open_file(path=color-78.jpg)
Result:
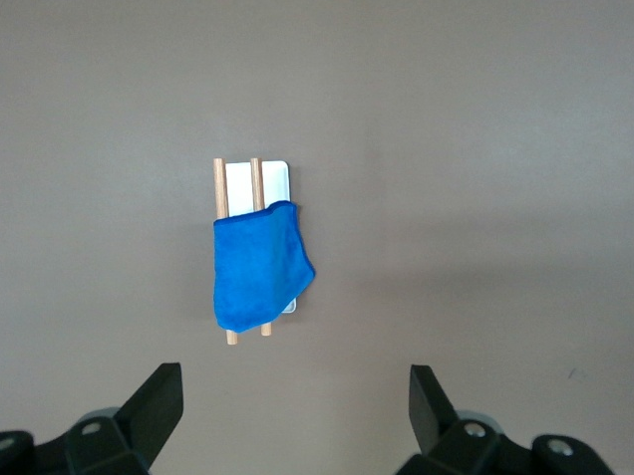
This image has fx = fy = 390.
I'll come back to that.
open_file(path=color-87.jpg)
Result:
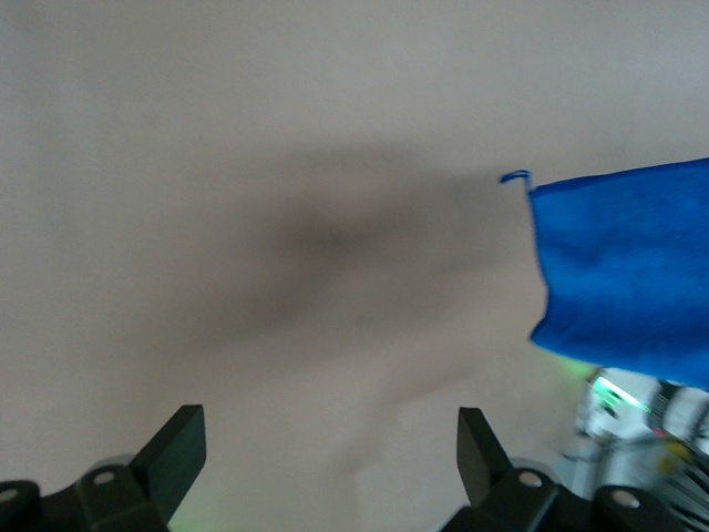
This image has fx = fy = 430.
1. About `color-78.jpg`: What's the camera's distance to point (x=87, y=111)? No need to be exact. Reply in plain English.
The depth of point (x=87, y=111) is 619 mm.
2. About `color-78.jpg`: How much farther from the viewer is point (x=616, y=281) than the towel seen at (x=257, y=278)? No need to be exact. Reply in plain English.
The difference in camera distance, point (x=616, y=281) minus the towel seen at (x=257, y=278), is 94 mm.
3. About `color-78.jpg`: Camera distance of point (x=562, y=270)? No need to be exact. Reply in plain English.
The camera is separated from point (x=562, y=270) by 611 mm.
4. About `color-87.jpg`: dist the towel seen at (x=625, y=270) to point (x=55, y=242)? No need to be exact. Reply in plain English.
Point (x=55, y=242) lies at a distance from the towel seen at (x=625, y=270) of about 537 mm.
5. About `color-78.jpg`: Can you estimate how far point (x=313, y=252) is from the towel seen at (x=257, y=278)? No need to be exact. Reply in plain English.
Taking depth into account, the towel seen at (x=257, y=278) and point (x=313, y=252) are 137 mm apart.
